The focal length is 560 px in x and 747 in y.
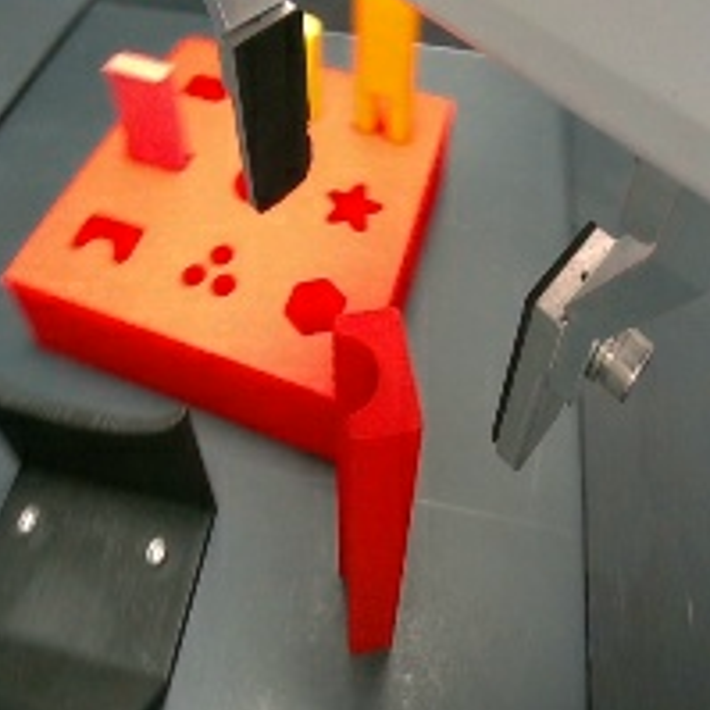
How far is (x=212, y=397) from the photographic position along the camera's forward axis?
338mm

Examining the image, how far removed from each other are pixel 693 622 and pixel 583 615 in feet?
0.193

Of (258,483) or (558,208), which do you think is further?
(558,208)

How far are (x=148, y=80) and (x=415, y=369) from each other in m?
0.217

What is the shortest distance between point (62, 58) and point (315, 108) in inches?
12.03

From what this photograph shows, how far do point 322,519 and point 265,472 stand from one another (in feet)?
0.138

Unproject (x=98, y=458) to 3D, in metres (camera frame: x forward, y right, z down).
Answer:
(0.298, -0.138, 0.042)

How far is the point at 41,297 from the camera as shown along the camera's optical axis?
338 millimetres

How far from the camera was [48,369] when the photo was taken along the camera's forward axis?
0.369 metres

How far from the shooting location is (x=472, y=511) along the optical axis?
12.58 inches

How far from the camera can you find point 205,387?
33.5 cm

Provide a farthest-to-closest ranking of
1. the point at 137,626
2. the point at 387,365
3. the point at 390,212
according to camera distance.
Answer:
the point at 390,212 → the point at 137,626 → the point at 387,365

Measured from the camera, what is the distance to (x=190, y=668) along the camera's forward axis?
0.906 feet

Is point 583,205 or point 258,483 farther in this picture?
point 583,205

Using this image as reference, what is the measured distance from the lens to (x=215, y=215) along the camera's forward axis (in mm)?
366

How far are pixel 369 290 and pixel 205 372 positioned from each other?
0.337 feet

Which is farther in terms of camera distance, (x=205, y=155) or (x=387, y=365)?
(x=205, y=155)

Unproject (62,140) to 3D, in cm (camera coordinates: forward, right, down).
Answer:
(49.1, -25.4, -13.9)

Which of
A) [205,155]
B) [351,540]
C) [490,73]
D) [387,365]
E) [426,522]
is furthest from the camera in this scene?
[490,73]

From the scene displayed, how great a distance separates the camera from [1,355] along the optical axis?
37.4 centimetres

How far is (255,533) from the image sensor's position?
0.313 meters

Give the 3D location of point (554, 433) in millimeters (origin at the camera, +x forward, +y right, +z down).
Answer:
(346, 125, 37)

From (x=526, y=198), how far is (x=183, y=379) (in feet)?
0.951
